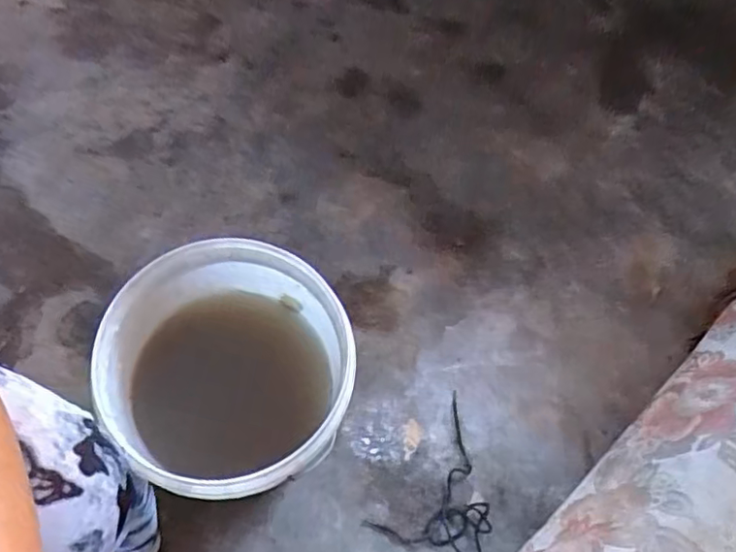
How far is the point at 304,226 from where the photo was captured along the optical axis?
0.918 metres

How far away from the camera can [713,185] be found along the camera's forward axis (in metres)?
1.005

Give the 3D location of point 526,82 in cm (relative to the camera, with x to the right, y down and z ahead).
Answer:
(28.5, -35.2, 109.3)

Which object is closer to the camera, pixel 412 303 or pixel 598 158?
pixel 412 303

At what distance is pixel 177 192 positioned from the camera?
91.8cm

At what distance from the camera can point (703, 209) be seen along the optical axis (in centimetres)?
98.4

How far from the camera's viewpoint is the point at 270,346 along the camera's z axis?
807 millimetres

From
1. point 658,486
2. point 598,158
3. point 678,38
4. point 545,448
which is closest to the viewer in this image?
point 658,486

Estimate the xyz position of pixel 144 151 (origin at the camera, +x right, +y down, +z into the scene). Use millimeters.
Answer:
(-370, -205, 935)

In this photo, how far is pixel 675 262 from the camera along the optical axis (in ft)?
3.100

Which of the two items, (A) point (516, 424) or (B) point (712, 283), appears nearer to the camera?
(A) point (516, 424)

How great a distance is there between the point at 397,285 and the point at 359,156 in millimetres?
236

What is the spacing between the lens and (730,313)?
69.7cm

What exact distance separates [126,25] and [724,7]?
46.47 inches

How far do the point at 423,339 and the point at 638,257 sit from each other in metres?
0.365

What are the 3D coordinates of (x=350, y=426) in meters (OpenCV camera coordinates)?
(-0.025, 0.202, 0.794)

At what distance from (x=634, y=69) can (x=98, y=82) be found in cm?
113.7

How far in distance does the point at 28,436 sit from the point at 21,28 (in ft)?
3.313

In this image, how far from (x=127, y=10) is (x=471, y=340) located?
0.855 meters

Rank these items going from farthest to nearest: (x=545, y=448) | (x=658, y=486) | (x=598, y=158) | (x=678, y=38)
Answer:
1. (x=678, y=38)
2. (x=598, y=158)
3. (x=545, y=448)
4. (x=658, y=486)

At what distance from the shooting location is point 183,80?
1021mm

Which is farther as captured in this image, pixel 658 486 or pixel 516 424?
pixel 516 424

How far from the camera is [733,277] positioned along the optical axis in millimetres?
928
